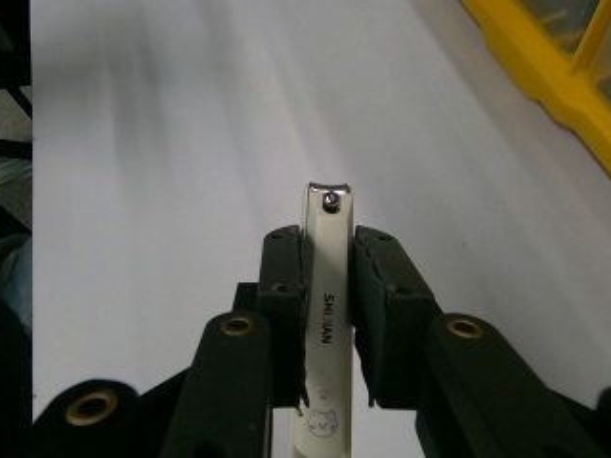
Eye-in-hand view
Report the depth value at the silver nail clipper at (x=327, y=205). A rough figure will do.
Approximately 9 centimeters.
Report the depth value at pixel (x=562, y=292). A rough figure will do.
Approximately 20 centimeters.
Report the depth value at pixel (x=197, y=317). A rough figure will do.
Approximately 24 centimeters.
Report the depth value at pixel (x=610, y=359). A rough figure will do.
Approximately 19 centimeters.
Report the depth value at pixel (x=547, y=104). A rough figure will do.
Approximately 23 centimeters.
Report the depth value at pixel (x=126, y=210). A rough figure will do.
Approximately 28 centimeters.
